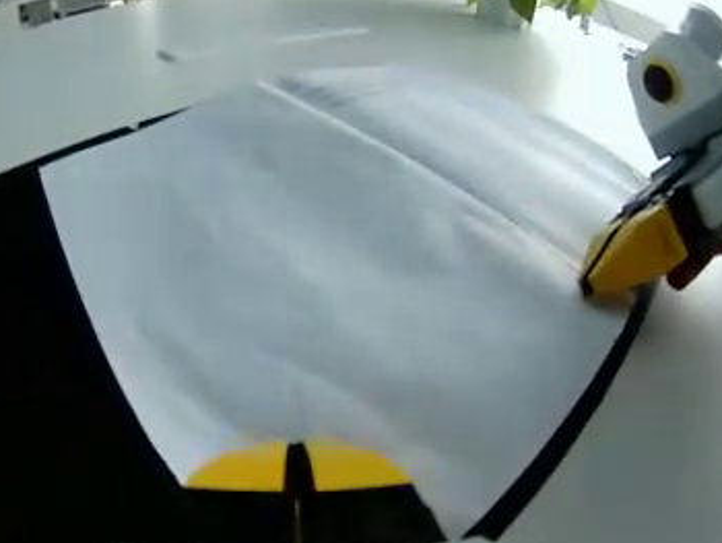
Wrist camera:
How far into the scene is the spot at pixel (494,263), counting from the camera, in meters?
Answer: 0.189 meters, roughly.
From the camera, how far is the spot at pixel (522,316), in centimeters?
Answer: It's roughly 16.9 centimeters from the lens.
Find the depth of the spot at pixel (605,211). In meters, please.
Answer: The spot at pixel (605,211) sits about 0.232 meters away.
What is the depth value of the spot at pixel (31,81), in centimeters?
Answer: Close to 34.8 centimeters.
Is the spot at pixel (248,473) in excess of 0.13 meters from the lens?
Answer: no
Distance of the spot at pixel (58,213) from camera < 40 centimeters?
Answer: yes
